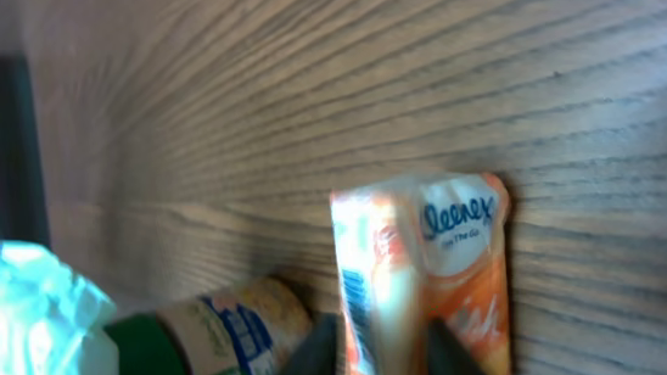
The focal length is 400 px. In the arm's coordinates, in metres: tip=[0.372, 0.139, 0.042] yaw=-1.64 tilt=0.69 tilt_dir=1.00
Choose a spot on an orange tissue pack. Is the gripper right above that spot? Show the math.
Orange tissue pack: pixel (463, 264)
Where the gripper would land: (385, 334)
Gap right in the picture ≈ 0.011 m
Gap up in the picture ≈ 0.015 m
Picture right, in the arm's axes = (cos(yaw), sin(yaw)) = (cos(-1.64), sin(-1.64)) = (-0.069, -0.998)
Picture up, in the arm's axes = (-sin(yaw), cos(yaw)) = (0.998, -0.069)
Move = gap right × picture right + gap up × picture up = 0.011 × (-0.069, -0.998) + 0.015 × (0.998, -0.069) = (0.014, -0.012) m
Target = tip + move = (0.372, 0.139) + (0.014, -0.012) = (0.386, 0.127) m
Distance to move = √(0.014² + (-0.012)²) = 0.018 m
Lined up (within 0.02 m)? 0.018 < 0.02, so yes
